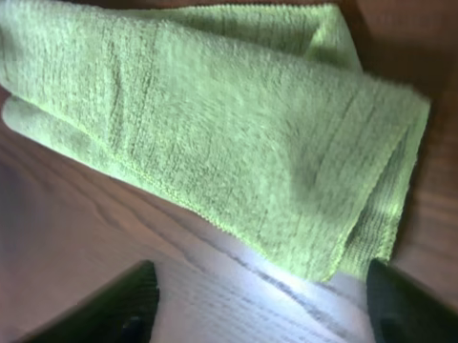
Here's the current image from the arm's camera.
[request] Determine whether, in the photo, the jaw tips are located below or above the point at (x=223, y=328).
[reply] Above
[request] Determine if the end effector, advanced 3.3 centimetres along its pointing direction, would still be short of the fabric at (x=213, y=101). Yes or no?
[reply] Yes
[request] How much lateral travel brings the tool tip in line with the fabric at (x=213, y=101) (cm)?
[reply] Left by 2.1 centimetres
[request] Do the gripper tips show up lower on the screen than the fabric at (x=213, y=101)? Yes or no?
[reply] Yes
